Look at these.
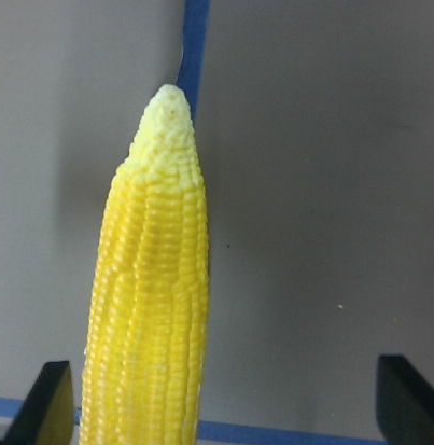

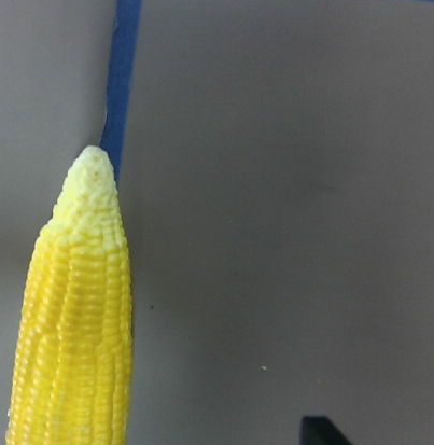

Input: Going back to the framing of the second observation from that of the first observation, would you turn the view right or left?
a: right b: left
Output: a
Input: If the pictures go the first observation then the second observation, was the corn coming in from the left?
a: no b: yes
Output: a
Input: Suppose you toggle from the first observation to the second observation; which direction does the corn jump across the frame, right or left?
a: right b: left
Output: b
